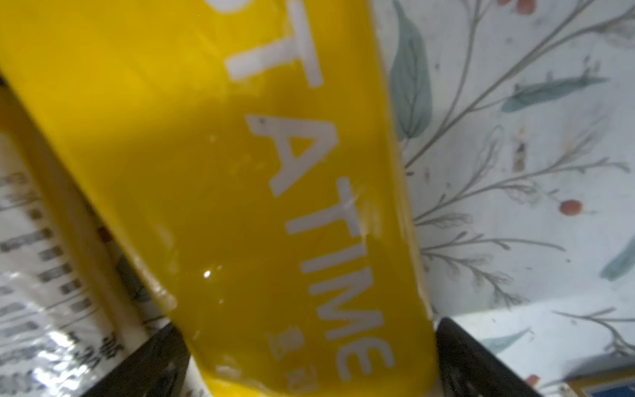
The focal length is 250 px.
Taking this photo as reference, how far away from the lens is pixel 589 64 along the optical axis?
0.231ft

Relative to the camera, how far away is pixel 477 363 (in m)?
0.073

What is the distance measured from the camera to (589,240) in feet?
0.299

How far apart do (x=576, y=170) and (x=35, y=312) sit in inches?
6.70

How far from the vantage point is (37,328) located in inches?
2.79

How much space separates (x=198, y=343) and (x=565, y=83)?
12.9cm

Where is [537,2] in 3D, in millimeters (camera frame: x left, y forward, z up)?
(-59, 65, 49)

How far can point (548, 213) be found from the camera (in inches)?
3.43

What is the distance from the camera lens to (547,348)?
0.362 feet

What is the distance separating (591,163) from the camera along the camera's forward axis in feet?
0.265

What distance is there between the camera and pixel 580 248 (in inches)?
3.63

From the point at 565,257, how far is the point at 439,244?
4.8 cm

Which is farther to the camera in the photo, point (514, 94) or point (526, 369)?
point (526, 369)

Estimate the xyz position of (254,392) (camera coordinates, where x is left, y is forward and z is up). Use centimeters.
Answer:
(1.9, 7.5, -5.4)

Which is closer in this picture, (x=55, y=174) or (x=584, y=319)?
(x=55, y=174)

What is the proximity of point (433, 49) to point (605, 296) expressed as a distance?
11.6 centimetres
